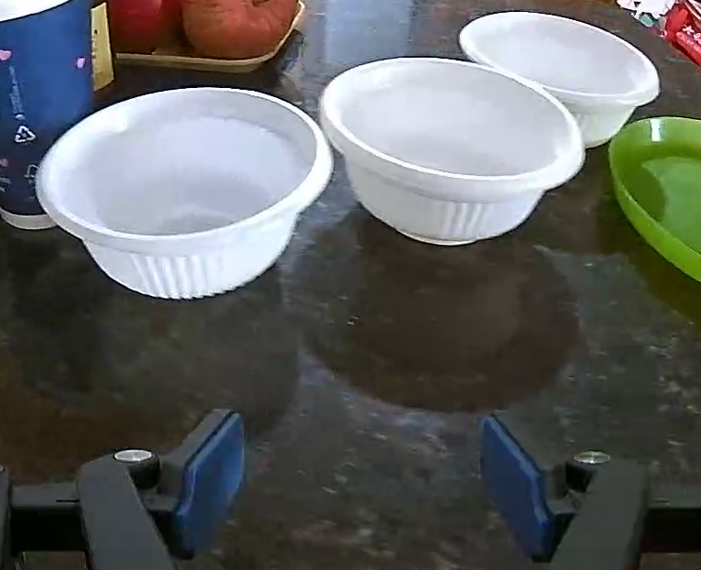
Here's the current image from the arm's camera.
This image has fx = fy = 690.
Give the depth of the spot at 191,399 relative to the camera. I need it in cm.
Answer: 26.3 centimeters.
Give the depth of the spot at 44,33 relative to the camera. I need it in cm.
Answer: 26.8 centimeters.
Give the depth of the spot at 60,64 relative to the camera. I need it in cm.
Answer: 28.4 centimeters.
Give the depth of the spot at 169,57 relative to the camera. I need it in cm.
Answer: 46.6 centimeters.
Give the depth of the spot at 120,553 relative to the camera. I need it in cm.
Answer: 7.4 centimeters.
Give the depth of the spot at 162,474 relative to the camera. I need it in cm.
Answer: 10.3 centimeters.
